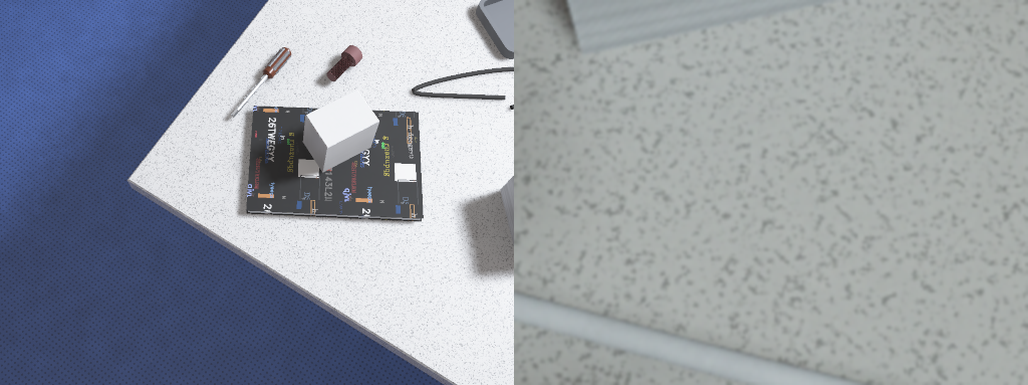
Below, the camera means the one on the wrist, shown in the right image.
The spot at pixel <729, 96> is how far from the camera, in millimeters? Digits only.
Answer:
227
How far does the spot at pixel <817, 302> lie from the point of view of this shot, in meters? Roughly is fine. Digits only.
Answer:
0.20
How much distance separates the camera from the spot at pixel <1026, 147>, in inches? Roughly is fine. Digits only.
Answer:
9
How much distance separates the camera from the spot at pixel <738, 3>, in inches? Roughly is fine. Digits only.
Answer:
9
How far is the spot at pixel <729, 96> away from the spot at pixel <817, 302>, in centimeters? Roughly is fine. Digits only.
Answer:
6
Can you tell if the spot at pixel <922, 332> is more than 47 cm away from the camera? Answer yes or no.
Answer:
no
